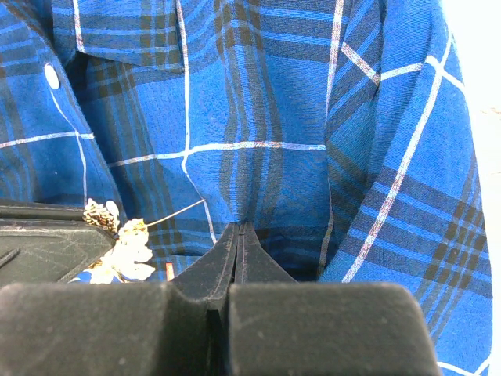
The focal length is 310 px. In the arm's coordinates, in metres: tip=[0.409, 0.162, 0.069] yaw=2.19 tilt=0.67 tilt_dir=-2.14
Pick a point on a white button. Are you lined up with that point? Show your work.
White button: pixel (51, 76)
Where the gripper would land if lowered vertically: (258, 208)
Error right in the image ≈ -0.117 m
Error up in the image ≈ 0.077 m
Image right, in the arm's axes = (cos(yaw), sin(yaw)) = (cos(2.19), sin(2.19)) = (-0.580, 0.814)
Image up, in the arm's axes = (-sin(yaw), cos(yaw)) = (-0.814, -0.580)
Move = error right × image right + error up × image up = -0.117 × (-0.580, 0.814) + 0.077 × (-0.814, -0.580) = (0.005, -0.140) m
Goal = tip + move = (0.409, 0.162) + (0.005, -0.140) = (0.414, 0.022) m
Length of the move = √(0.005² + (-0.140)²) = 0.140 m
Lined up (within 0.02 m)? 0.140 ≥ 0.02, so no
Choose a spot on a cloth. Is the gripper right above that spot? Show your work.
Cloth: pixel (310, 117)
Where the gripper would land if lowered vertically: (258, 208)
Error right in the image ≈ 0.029 m
Error up in the image ≈ 0.052 m
Image right, in the arm's axes = (cos(yaw), sin(yaw)) = (cos(2.19), sin(2.19)) = (-0.580, 0.814)
Image up, in the arm's axes = (-sin(yaw), cos(yaw)) = (-0.814, -0.580)
Move = error right × image right + error up × image up = 0.029 × (-0.580, 0.814) + 0.052 × (-0.814, -0.580) = (-0.059, -0.007) m
Goal = tip + move = (0.409, 0.162) + (-0.059, -0.007) = (0.350, 0.155) m
Length of the move = √((-0.059)² + (-0.007)²) = 0.059 m
Lined up (within 0.02 m)? 0.059 ≥ 0.02, so no
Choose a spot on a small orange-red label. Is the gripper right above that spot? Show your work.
Small orange-red label: pixel (169, 269)
Where the gripper would land if lowered vertically: (258, 208)
Error right in the image ≈ -0.066 m
Error up in the image ≈ -0.051 m
Image right, in the arm's axes = (cos(yaw), sin(yaw)) = (cos(2.19), sin(2.19)) = (-0.580, 0.814)
Image up, in the arm's axes = (-sin(yaw), cos(yaw)) = (-0.814, -0.580)
Move = error right × image right + error up × image up = -0.066 × (-0.580, 0.814) + (-0.051) × (-0.814, -0.580) = (0.080, -0.024) m
Goal = tip + move = (0.409, 0.162) + (0.080, -0.024) = (0.489, 0.138) m
Length of the move = √(0.080² + (-0.024)²) = 0.084 m
Lined up (within 0.02 m)? 0.084 ≥ 0.02, so no
